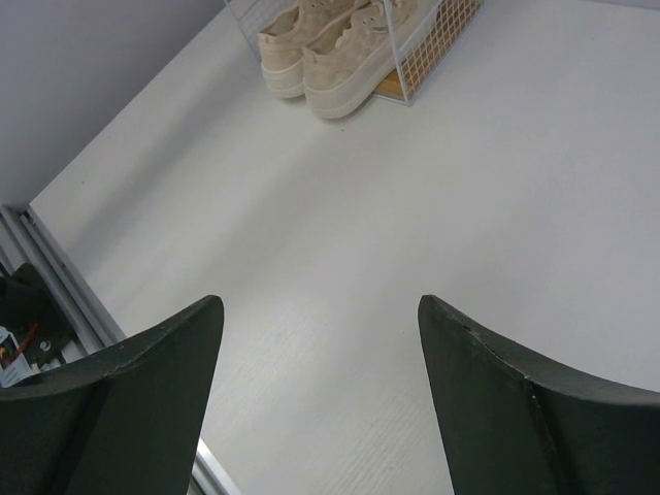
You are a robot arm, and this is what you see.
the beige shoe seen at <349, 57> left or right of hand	Right
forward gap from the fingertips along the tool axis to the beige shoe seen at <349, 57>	42.8 centimetres
